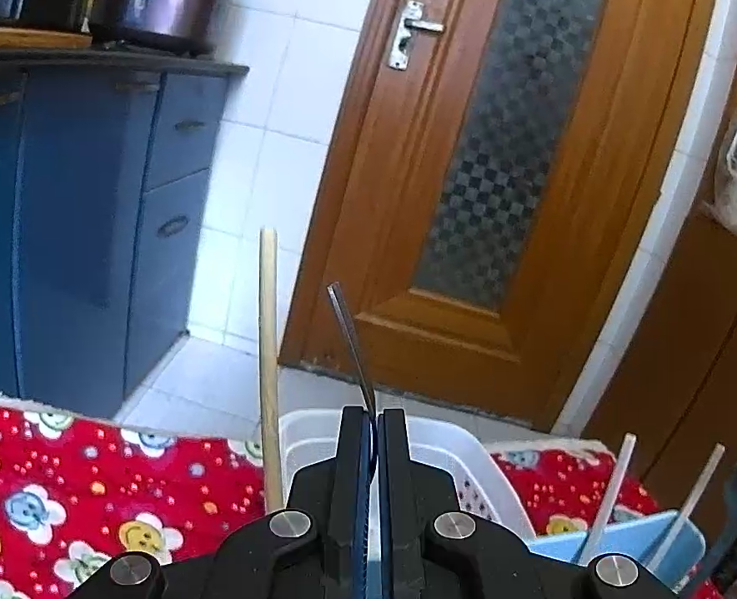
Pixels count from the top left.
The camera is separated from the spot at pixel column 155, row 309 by 1.171 meters.
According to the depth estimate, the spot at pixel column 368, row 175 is 1.274 meters from the camera.
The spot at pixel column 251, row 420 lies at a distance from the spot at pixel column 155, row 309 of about 0.362 meters.
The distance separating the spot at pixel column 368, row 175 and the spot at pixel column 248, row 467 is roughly 1.038 meters.
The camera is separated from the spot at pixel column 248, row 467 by 0.330 meters.
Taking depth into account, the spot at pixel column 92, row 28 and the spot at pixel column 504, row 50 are 0.963 meters apart.
